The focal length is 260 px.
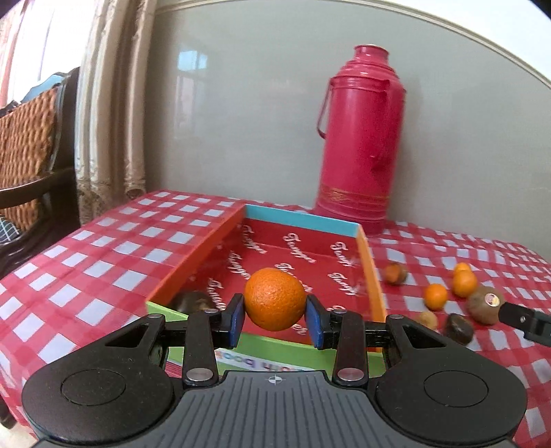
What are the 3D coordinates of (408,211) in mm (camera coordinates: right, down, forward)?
(318, -64, 555)

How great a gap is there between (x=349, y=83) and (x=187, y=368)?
448mm

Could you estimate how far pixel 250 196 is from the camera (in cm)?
61.6

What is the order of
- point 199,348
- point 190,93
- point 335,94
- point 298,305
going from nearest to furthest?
point 199,348, point 298,305, point 335,94, point 190,93

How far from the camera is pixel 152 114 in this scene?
0.58 metres

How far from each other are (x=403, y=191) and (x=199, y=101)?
0.54 metres

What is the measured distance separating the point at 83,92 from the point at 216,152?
40.1 cm

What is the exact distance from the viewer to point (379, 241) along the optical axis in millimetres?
425

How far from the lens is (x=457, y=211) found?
0.53 meters

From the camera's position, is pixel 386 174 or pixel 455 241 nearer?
pixel 386 174

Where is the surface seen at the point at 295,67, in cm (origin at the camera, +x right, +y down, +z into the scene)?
(4.6, -38.1, 48.4)

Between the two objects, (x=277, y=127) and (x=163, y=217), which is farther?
(x=277, y=127)

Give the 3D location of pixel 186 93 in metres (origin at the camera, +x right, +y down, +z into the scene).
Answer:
(-0.222, -0.363, 0.544)

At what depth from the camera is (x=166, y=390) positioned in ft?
0.17

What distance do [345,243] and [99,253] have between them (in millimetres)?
347

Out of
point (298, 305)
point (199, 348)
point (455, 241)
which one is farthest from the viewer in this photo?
point (455, 241)

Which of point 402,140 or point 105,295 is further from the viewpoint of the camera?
point 402,140

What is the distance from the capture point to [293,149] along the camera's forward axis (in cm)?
55.7

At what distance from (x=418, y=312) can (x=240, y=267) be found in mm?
220

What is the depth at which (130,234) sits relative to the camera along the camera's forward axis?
358 millimetres

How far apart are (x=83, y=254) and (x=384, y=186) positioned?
493 mm

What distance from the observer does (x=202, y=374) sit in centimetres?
6.0

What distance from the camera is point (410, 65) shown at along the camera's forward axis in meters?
0.43
